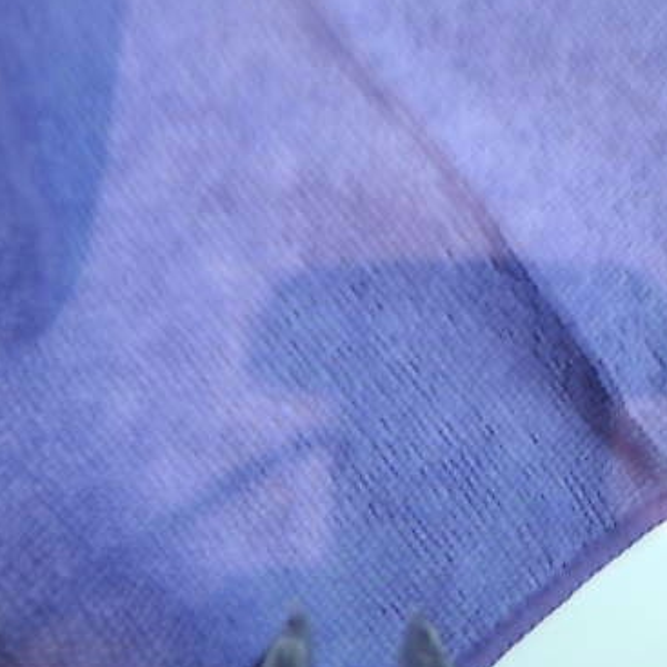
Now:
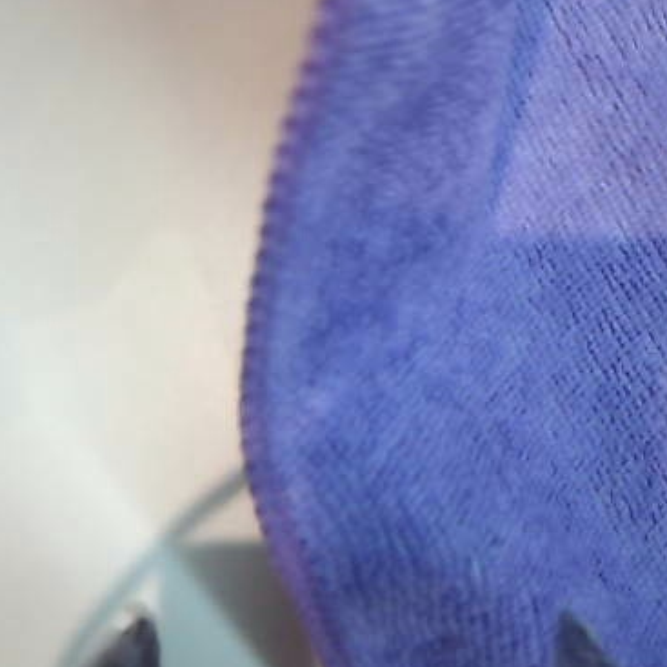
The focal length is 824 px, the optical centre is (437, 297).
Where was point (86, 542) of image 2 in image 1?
out of view
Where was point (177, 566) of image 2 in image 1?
out of view
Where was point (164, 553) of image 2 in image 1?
out of view
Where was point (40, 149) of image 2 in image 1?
out of view
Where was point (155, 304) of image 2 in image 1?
out of view
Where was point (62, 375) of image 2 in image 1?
out of view
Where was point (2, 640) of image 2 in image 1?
out of view
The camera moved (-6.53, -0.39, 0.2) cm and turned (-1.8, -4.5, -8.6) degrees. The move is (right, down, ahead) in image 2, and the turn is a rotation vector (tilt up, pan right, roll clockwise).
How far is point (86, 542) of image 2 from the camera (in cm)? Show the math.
Same point in image 1: out of view, so can't triangulate
Depth ~ 16.6 cm
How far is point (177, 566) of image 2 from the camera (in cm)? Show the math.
Same point in image 1: out of view, so can't triangulate
Depth ~ 16.6 cm
